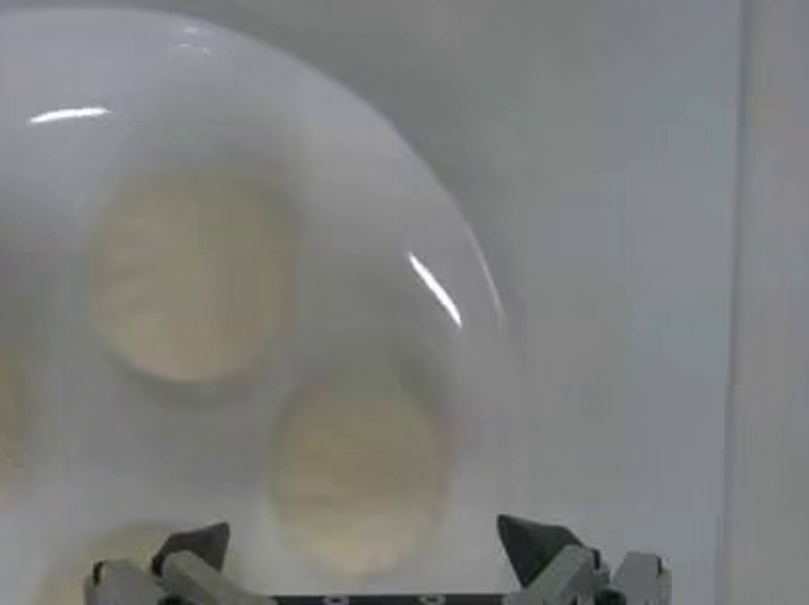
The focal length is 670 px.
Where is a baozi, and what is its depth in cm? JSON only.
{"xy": [192, 275], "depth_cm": 26.8}
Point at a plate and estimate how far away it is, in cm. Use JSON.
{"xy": [487, 301], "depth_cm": 30.2}
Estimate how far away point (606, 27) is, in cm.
35.4
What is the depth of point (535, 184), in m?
0.34
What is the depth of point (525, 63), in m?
0.34
